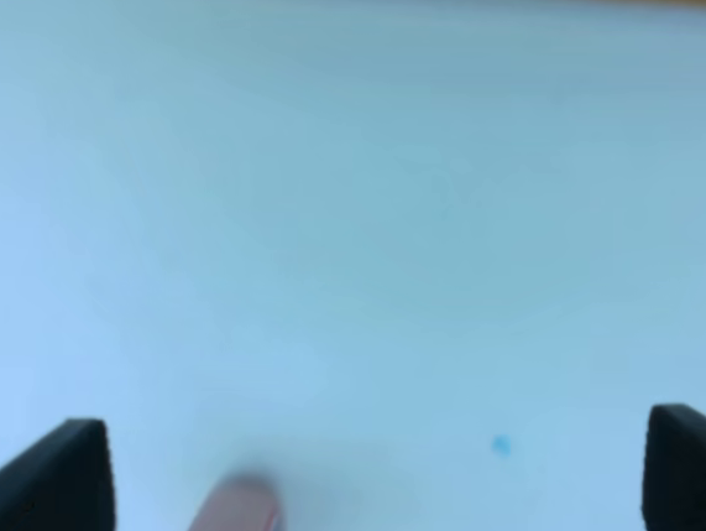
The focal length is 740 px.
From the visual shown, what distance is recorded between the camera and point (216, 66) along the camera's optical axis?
27.2 cm

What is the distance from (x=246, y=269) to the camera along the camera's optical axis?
27.6 centimetres

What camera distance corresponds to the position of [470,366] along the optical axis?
0.902 ft

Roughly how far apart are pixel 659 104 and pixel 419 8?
0.092 meters

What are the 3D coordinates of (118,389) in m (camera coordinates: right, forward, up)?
(-0.088, 0.282, -0.046)

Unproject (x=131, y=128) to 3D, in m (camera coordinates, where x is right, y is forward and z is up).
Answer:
(-0.081, 0.275, 0.050)

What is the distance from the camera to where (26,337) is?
0.924ft

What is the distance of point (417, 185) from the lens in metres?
0.271

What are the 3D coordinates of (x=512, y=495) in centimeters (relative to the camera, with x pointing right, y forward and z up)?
(5.9, 27.7, -8.5)

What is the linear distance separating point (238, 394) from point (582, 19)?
184mm

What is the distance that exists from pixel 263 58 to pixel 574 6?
112 mm

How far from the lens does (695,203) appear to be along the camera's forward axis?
10.53 inches

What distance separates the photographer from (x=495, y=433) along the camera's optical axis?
0.276 m

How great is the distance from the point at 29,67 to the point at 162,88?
50 millimetres

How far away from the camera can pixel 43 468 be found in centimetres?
9.9

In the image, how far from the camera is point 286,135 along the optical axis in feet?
0.894

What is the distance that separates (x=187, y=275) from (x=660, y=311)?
17.3 centimetres

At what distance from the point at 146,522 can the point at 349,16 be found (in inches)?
7.98
